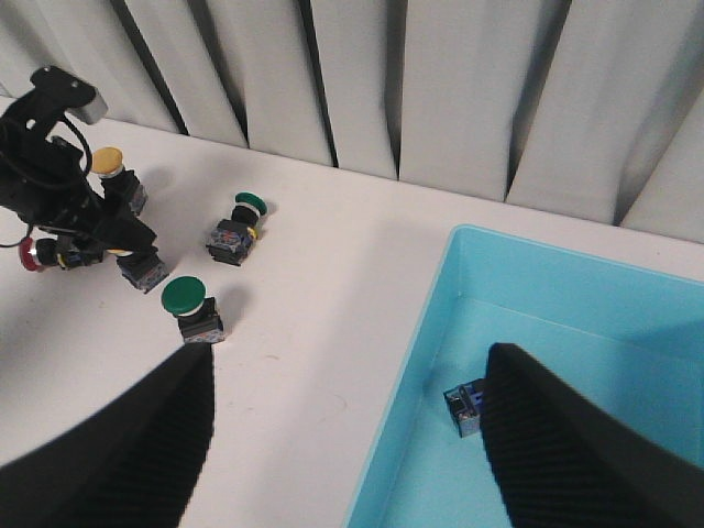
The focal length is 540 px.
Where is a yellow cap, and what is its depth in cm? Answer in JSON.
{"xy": [108, 156], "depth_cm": 59.2}
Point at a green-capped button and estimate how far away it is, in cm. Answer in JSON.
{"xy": [184, 294], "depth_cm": 48.3}
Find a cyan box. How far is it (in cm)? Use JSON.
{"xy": [614, 327], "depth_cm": 49.0}
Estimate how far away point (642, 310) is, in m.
0.461
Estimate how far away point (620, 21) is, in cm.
39.6
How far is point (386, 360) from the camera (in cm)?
51.2
